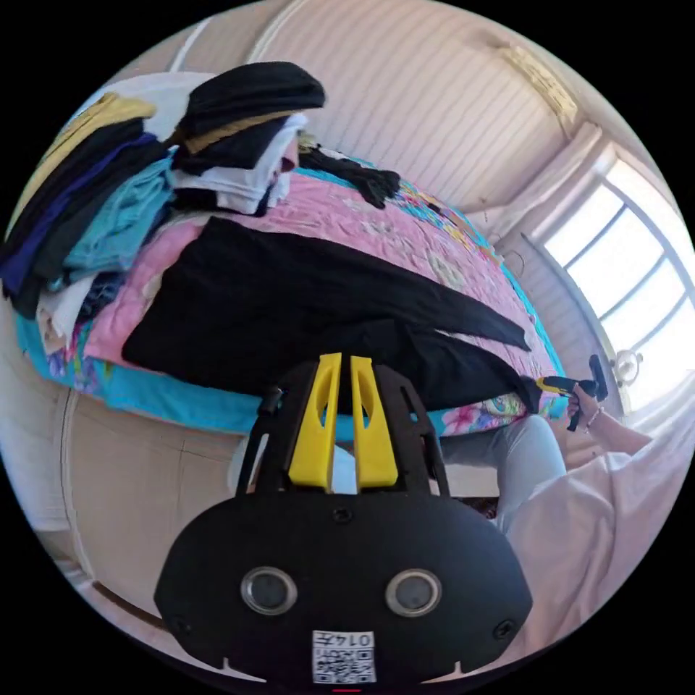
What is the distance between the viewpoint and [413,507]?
47 mm

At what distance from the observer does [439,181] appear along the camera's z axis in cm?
160.3

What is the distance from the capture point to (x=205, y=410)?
0.26 metres

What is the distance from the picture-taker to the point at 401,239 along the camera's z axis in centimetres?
66.0

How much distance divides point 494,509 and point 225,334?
0.71 meters

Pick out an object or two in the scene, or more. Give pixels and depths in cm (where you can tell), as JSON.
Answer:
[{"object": "bed", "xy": [217, 413], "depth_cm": 27.1}, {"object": "black pants", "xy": [289, 311], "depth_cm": 30.1}, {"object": "pink flowered quilt", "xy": [376, 232], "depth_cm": 60.4}, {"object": "window", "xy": [622, 253]}]

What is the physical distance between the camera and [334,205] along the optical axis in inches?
23.00

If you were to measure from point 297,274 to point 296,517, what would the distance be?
0.36 metres

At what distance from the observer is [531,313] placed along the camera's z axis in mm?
1034

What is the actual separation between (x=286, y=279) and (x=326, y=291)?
2.91 inches

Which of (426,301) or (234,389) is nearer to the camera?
(234,389)

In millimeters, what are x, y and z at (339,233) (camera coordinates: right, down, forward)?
(-25, -328, 494)

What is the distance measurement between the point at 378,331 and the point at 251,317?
0.20 meters

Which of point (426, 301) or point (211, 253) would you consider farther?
point (426, 301)

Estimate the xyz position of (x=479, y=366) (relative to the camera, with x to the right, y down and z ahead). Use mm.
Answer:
(330, 29, 454)

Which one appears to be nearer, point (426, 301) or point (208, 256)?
point (208, 256)

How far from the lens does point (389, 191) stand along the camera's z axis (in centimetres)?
92.2

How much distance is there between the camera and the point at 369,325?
0.34 meters
